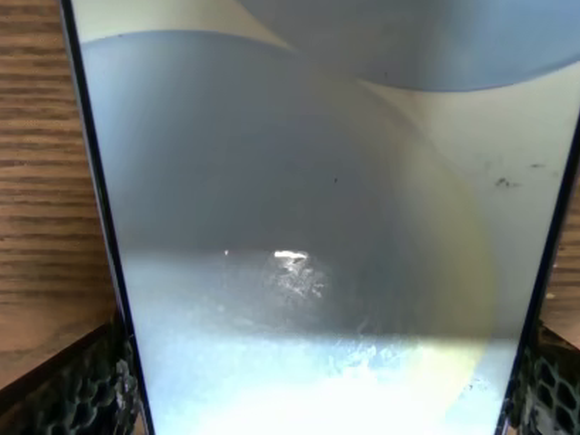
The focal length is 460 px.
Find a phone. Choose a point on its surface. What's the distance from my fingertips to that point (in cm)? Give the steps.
Where the fingertips would meet: pixel (328, 343), depth ≈ 9.5 cm
Phone: pixel (339, 74), depth ≈ 6.3 cm
Forward = object depth − fingertip depth = 6.3 − 9.5 = -3.2 cm
Right of the fingertips ≈ 0.2 cm
Down from the fingertips ≈ -4.8 cm
Distance = √(forward² + right² + down²) = √((-3.2)² + 0.2² + (-4.8)²) = 5.8 cm
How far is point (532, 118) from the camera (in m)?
0.065
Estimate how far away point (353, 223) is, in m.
0.073
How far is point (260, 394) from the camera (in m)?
0.089
